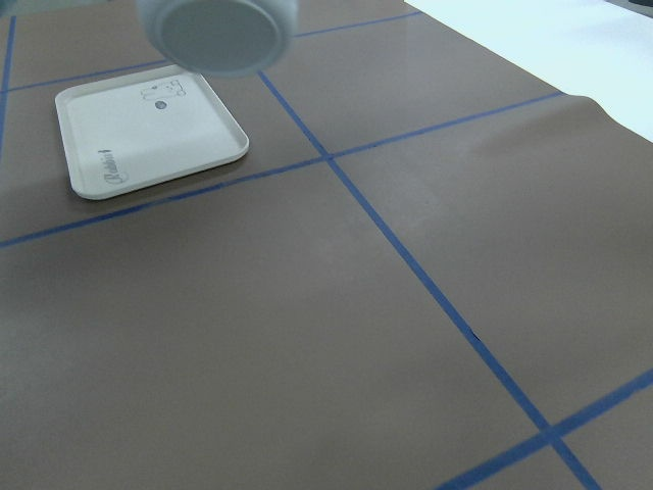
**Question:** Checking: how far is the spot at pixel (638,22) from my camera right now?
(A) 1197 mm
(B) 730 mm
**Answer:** A

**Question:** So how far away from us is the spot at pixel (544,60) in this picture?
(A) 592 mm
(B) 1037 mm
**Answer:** B

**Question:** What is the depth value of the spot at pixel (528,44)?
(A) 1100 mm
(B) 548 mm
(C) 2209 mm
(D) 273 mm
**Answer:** A

